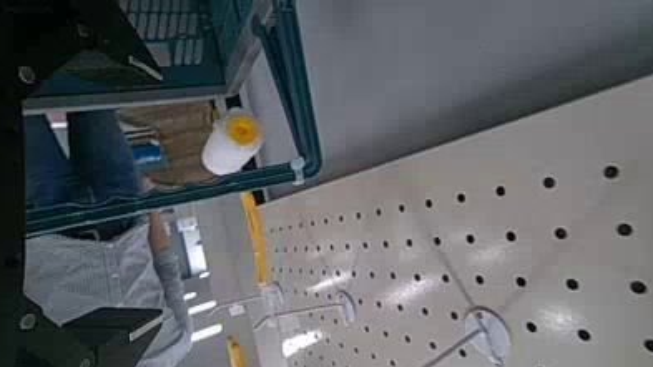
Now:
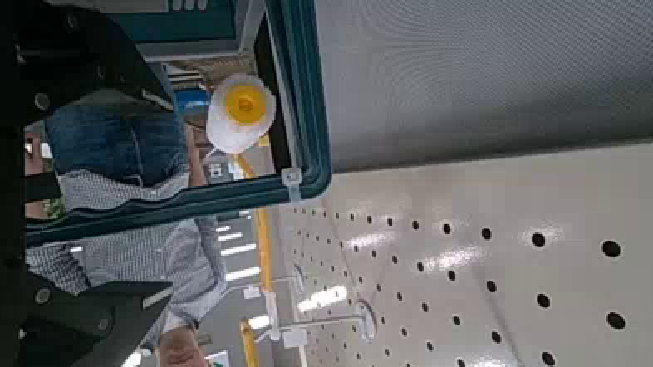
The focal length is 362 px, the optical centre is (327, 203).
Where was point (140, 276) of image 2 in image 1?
hidden
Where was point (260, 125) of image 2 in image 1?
[254, 145]
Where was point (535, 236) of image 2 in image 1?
[459, 196]
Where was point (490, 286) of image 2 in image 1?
[437, 241]
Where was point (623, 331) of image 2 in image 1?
[516, 241]
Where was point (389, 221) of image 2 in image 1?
[358, 215]
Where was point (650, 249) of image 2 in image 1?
[519, 185]
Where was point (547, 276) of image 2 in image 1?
[470, 221]
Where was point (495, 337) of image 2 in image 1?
[445, 279]
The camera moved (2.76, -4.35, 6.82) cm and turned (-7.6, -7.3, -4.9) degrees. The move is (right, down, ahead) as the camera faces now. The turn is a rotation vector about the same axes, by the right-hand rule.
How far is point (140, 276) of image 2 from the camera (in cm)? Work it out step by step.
Same point in image 1: hidden, so can't triangulate
Depth ≈ 113.4 cm
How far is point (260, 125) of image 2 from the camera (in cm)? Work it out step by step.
Same point in image 1: (254, 145)
Lens distortion: small
Corrected for the turn = (254, 145) rotated by (7.6, 7.3, 4.9) degrees = (307, 92)
Disparity in x = 307 − 260 = 47 px
Pixels from centre = 307 − 327 = -20 px
Depth = (focal length × move right − pixels from centre × move ahead) / disparity = (362 × 2.76 − (-20) × 6.82) / 47 = (999.12 − (-136.4)) / 47 = 1135.52 / 47 = 24.2 cm
